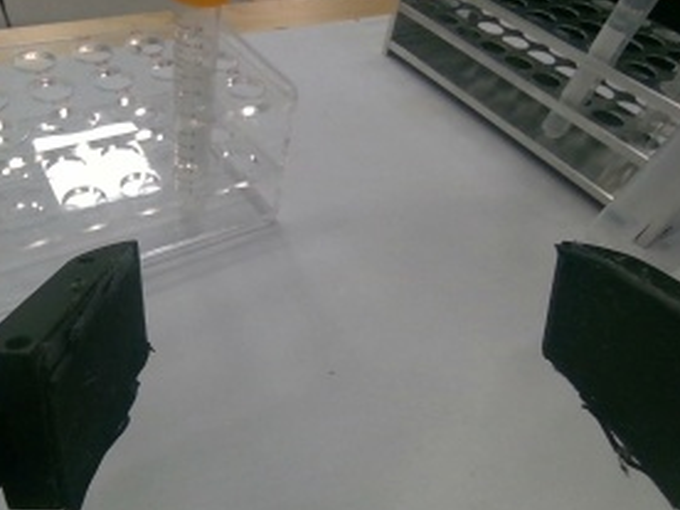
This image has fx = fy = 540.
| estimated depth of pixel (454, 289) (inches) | 10 |
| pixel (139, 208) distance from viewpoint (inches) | 9 |
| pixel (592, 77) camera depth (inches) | 12 |
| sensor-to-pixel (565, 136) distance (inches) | 14 |
